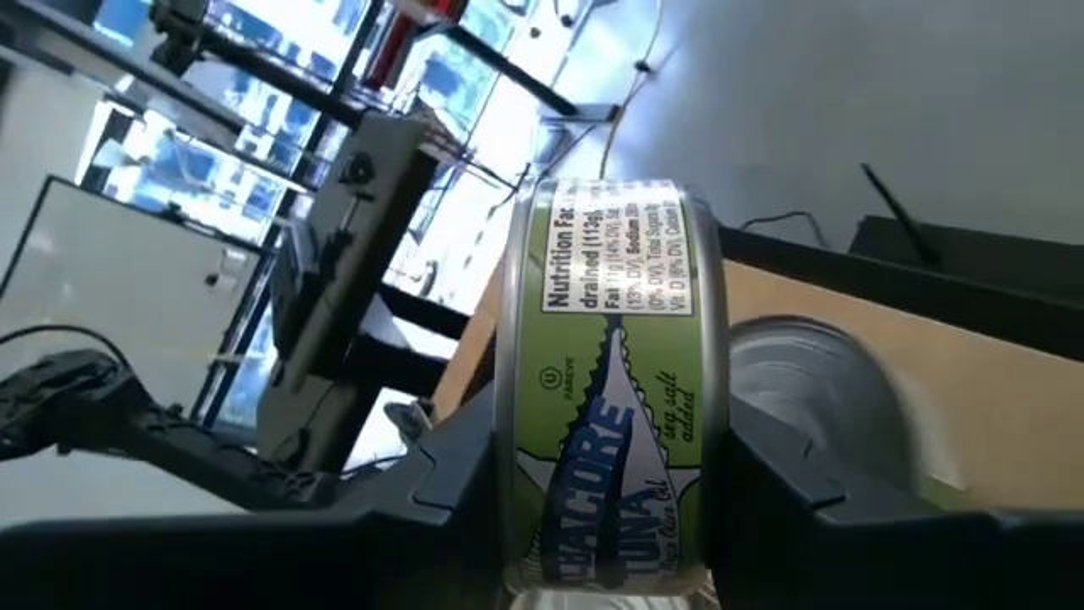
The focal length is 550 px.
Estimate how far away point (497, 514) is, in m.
0.078
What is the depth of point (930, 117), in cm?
119.1
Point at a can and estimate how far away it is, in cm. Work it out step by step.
Location: (612, 327)
Endpoints: (497, 387), (725, 387)
Size in the image = 725 - 497 = 228 px
True size ~ 3.3 cm
Distance = focal length * true size / size in the image = 550 * 3.3 / 228 = 8.0 cm
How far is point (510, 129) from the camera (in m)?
3.106
